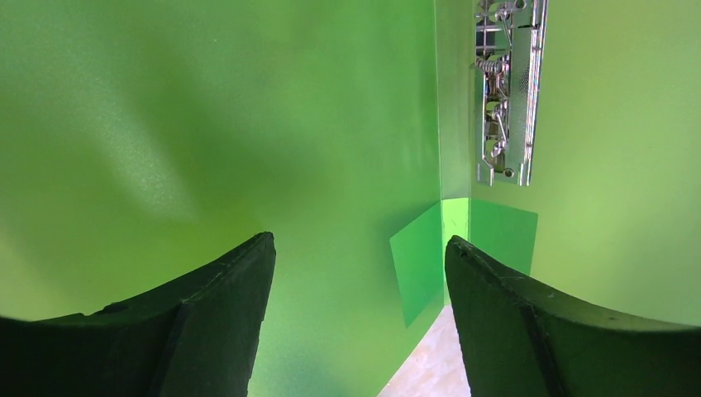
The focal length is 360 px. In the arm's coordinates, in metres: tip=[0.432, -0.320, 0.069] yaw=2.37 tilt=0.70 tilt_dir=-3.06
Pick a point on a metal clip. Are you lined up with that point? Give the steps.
Metal clip: at (509, 20)
Spot straight below the gripper: (311, 206)
Offset right in the picture: about 0.105 m
Offset up in the picture: about 0.093 m
Picture right, in the arm's axes = (cos(yaw), sin(yaw)) = (cos(2.37), sin(2.37)) = (-0.717, 0.697)
Picture up, in the arm's axes = (-sin(yaw), cos(yaw)) = (-0.697, -0.717)
Move = offset right * picture right + offset up * picture up = 0.105 * (-0.717, 0.697) + 0.093 * (-0.697, -0.717) = (-0.140, 0.007) m
New position = tip + move = (0.432, -0.320) + (-0.140, 0.007) = (0.292, -0.313) m
Length of the move = sqrt((-0.140)^2 + 0.007^2) = 0.140 m
Lined up (within 0.02 m)? 0.140 >= 0.02, so no
